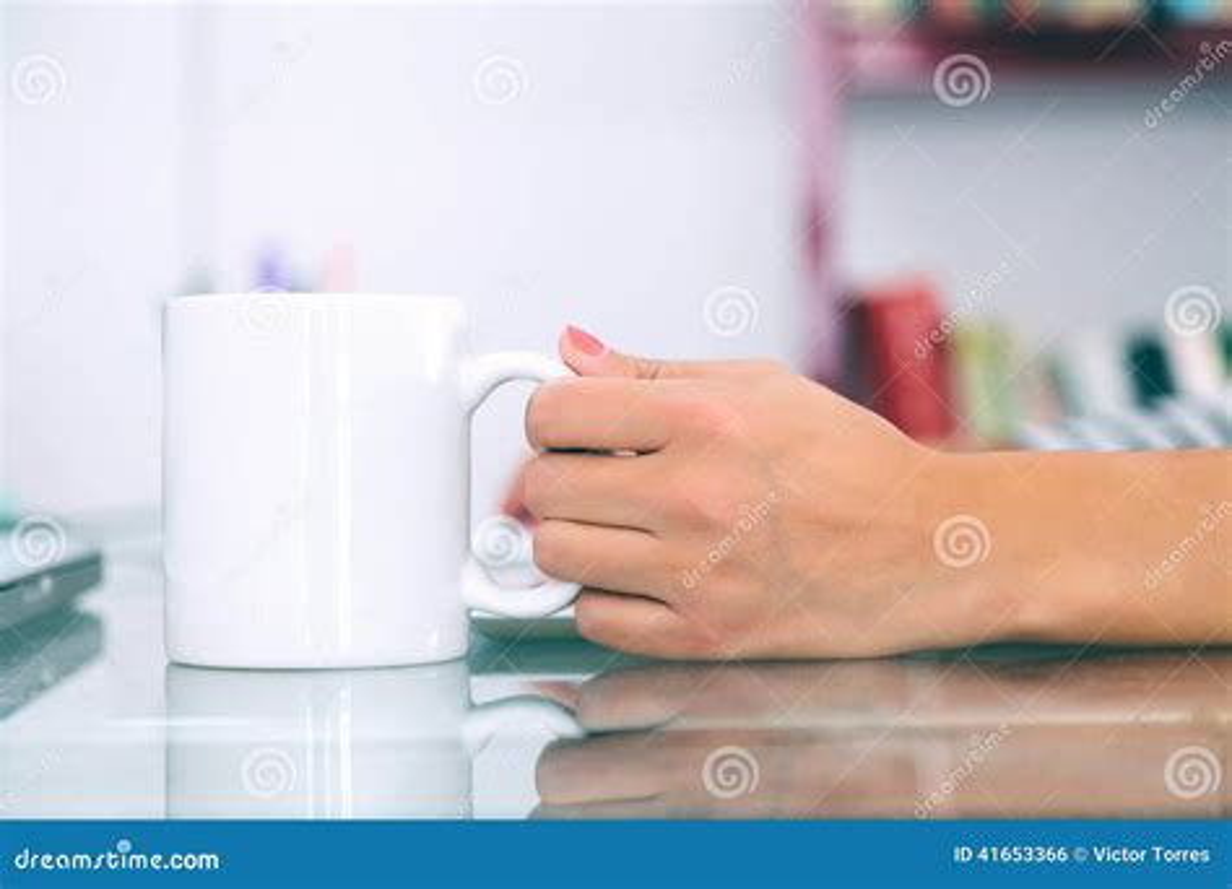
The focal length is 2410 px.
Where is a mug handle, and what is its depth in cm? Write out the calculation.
Location: (474, 570)
Endpoints: (505, 352), (513, 617)
Apparent size = √((513 − 505)² + (617 − 352)²) = 265 px
Physical size ≈ 7.1 cm
Depth = focal length × physical size / apparent size = 2410 × 7.1 / 265 = 64.6 cm
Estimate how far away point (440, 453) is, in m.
0.638
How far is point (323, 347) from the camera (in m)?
0.621
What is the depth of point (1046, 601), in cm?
65.0
